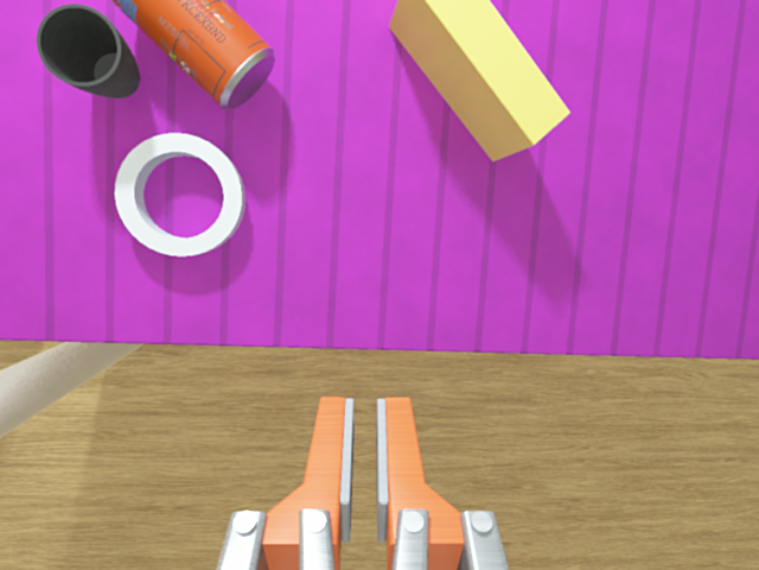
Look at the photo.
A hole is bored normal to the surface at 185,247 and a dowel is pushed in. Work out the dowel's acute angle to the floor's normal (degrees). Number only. 0
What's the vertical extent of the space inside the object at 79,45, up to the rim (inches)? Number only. 2.6
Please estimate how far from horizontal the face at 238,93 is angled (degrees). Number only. 90
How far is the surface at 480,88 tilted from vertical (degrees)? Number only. 0
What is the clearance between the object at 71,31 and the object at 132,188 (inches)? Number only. 1.6
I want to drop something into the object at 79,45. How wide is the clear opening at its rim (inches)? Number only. 2.1
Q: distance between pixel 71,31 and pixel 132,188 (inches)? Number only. 4.9
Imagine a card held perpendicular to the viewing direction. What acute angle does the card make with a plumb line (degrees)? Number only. 80
